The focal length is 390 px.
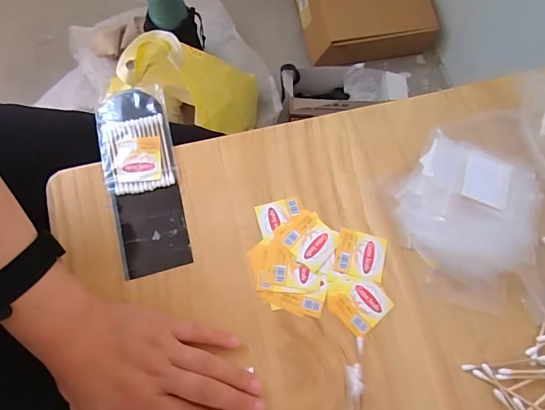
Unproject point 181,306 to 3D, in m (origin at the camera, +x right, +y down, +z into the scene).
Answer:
(-0.077, 0.086, 0.320)

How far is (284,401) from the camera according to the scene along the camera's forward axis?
305mm

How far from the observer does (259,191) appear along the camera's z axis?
35.6 centimetres

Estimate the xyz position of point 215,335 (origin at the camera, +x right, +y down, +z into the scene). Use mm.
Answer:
(-46, 105, 305)

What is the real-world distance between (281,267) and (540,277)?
225 millimetres

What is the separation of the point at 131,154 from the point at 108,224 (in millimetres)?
68

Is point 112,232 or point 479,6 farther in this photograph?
point 479,6

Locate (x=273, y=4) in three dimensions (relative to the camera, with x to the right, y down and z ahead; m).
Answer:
(0.001, -0.569, 1.123)

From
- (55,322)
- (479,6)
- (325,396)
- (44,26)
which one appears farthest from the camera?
(479,6)

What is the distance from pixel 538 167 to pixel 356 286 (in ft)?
0.64

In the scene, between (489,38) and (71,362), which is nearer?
(71,362)

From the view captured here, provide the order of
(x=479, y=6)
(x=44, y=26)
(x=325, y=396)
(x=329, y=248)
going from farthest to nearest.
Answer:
(x=479, y=6) > (x=44, y=26) > (x=329, y=248) > (x=325, y=396)

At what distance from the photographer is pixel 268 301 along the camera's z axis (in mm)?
326

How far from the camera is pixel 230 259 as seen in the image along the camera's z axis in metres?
0.34

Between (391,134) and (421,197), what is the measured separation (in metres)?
0.07

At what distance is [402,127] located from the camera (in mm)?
383

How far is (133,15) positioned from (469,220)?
96.3 cm

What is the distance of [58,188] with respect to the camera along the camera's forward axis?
1.136ft

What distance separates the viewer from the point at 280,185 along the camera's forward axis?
35.8cm

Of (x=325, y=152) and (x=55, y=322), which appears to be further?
(x=325, y=152)

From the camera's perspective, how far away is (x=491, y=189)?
0.34 meters

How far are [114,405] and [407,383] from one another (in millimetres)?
230

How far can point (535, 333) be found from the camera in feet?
1.09
